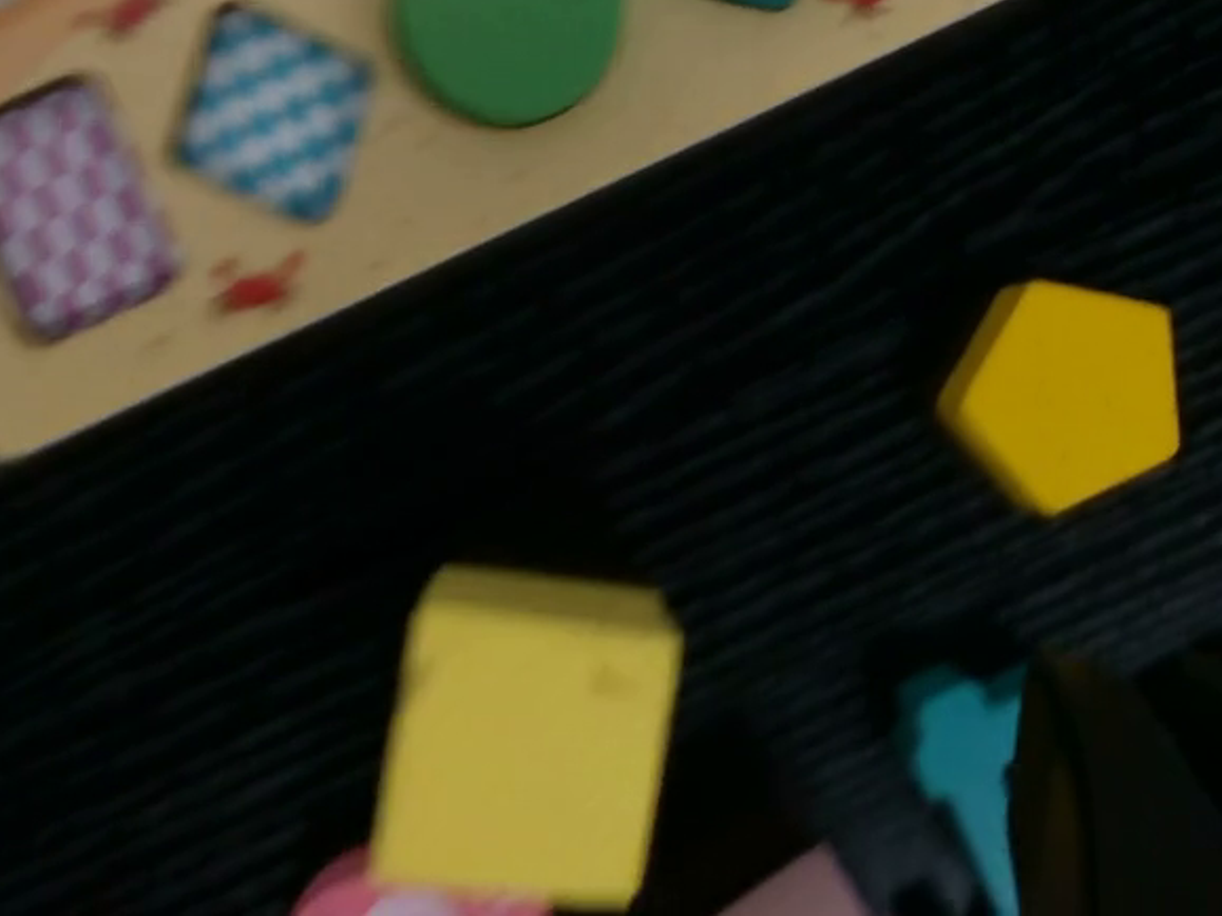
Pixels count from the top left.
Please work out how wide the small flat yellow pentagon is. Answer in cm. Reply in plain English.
I'd put it at 3.6 centimetres.
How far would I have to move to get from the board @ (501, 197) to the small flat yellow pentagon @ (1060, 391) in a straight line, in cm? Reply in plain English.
Approximately 9.9 centimetres.
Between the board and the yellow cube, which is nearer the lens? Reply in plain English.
The yellow cube, I think.
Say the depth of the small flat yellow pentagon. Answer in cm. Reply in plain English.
That's 20.2 centimetres.
